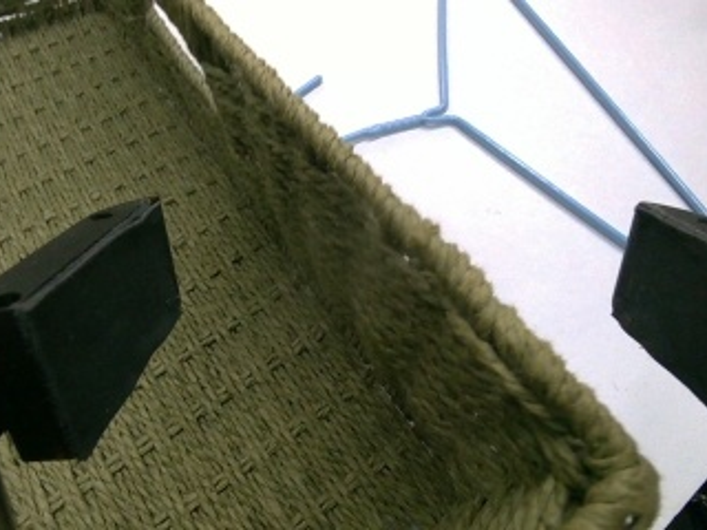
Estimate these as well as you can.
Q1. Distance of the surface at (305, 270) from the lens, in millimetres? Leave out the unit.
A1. 201

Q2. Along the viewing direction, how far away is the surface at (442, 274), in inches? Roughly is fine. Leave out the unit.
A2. 3

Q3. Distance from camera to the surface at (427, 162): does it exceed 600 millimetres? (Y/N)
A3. N

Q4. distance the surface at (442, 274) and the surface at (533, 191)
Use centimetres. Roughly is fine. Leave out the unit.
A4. 19

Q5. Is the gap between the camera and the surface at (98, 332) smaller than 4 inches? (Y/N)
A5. Y

